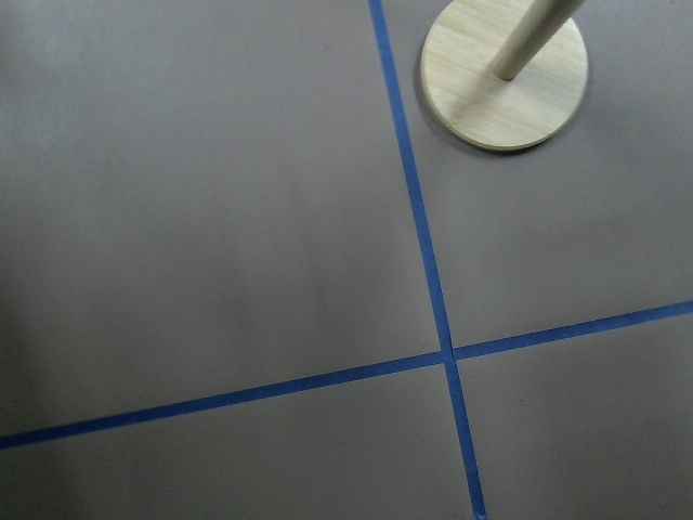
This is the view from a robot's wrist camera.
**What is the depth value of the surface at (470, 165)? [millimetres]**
Approximately 393 mm.

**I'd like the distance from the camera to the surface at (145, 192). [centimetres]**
Looks like 39.9 cm.

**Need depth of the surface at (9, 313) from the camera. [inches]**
15.9 in from the camera.

